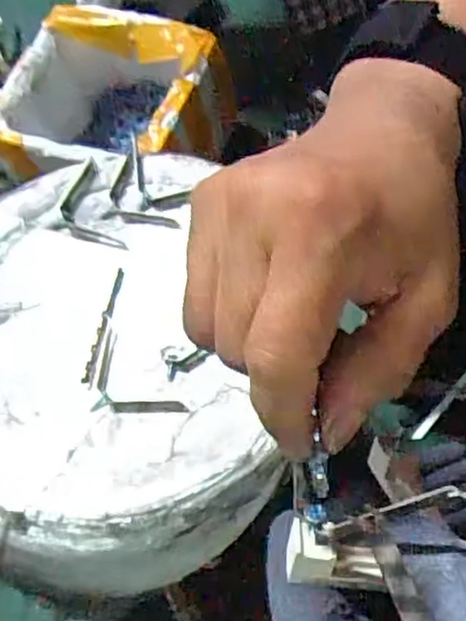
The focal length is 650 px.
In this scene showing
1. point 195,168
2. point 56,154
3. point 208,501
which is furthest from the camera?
point 56,154

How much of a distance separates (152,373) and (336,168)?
0.26 meters

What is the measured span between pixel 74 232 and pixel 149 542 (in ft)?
0.70

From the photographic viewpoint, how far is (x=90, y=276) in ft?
1.47

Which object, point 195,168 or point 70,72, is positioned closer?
point 195,168

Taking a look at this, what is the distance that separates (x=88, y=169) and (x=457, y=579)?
1.263 feet

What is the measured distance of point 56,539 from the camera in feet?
1.24

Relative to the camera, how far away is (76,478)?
0.39m

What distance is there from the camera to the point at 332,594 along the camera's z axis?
199 millimetres

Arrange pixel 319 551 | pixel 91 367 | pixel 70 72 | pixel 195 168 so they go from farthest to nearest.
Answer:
pixel 70 72 > pixel 195 168 > pixel 91 367 > pixel 319 551

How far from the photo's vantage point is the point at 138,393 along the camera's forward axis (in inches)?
15.80

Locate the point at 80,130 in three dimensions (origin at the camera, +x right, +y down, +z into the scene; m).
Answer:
(-0.180, -0.216, 0.796)

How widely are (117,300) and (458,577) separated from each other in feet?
0.98

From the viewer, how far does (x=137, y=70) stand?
0.75 m

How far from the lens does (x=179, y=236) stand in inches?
17.71

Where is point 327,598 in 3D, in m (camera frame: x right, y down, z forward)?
(0.029, 0.088, 0.198)

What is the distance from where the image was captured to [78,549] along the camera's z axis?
0.38m

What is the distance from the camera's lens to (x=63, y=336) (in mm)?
434

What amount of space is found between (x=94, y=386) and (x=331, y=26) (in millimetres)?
695

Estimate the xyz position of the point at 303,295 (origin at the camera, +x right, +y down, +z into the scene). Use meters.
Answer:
(0.018, -0.004, 0.164)

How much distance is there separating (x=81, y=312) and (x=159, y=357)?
0.07m

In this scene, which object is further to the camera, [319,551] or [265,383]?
[319,551]

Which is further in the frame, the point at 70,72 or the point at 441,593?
the point at 70,72
